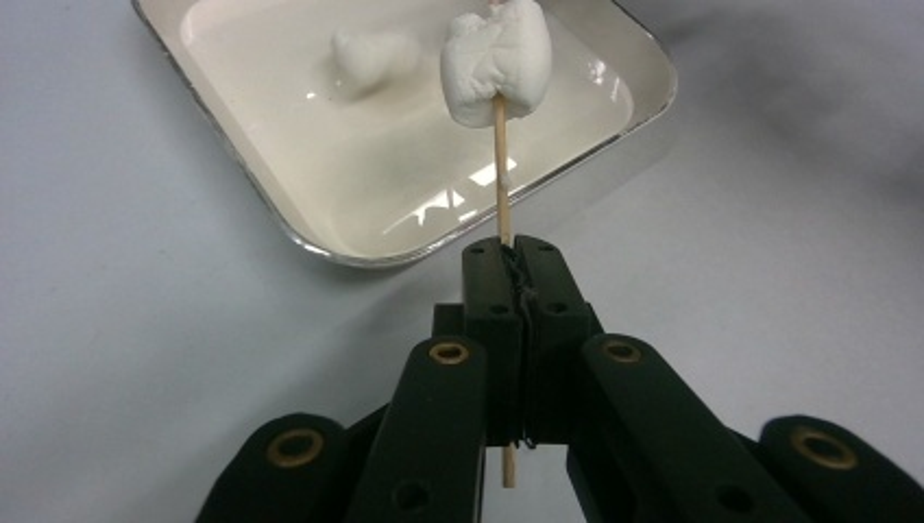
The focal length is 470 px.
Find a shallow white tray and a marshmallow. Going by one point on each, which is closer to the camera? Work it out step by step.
Shallow white tray: at (371, 173), depth: about 15.3 cm
Marshmallow: at (373, 57), depth: about 17.4 cm
Comparison: 15.3 < 17.4
Closer to the camera: shallow white tray
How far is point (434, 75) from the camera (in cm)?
17.6
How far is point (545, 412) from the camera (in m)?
0.080
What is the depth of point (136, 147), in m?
0.150
